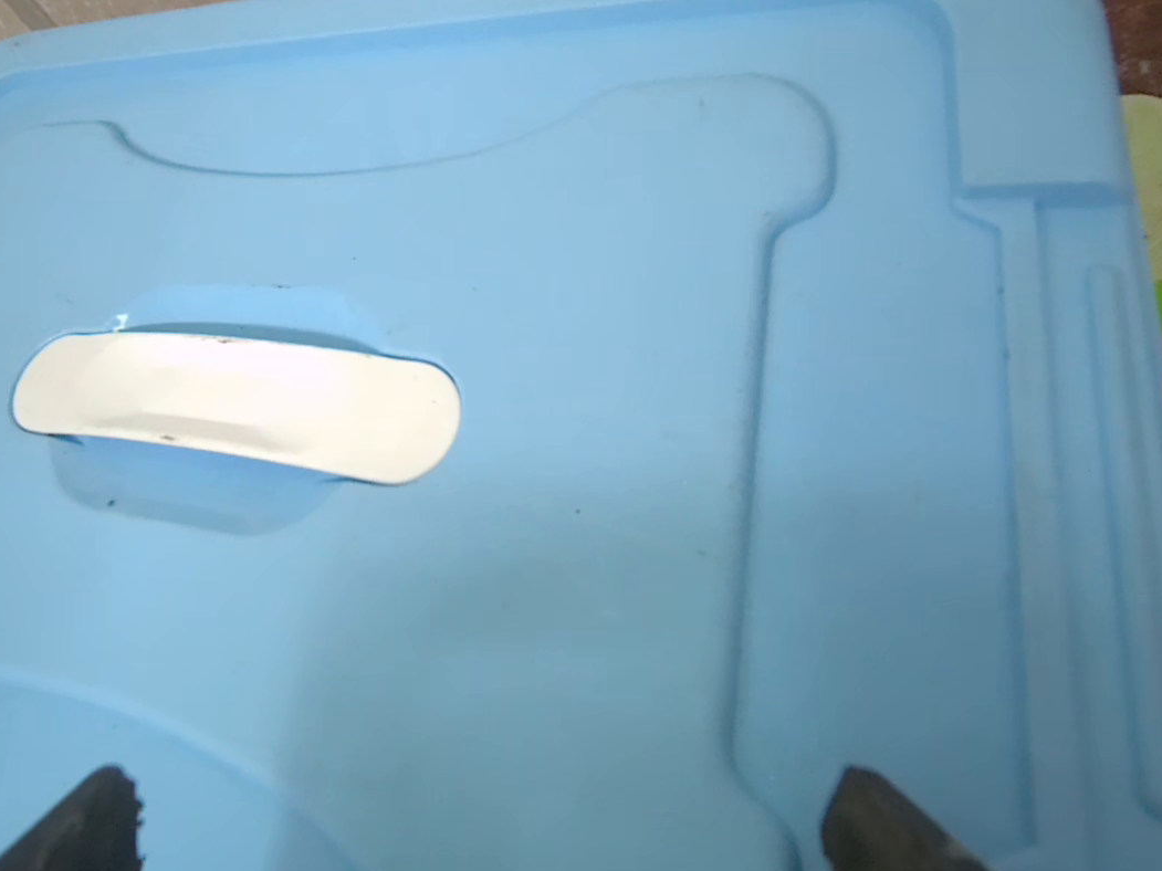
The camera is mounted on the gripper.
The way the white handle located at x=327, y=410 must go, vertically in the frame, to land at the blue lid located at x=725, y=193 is up.
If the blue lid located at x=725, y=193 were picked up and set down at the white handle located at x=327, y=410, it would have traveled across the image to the left.
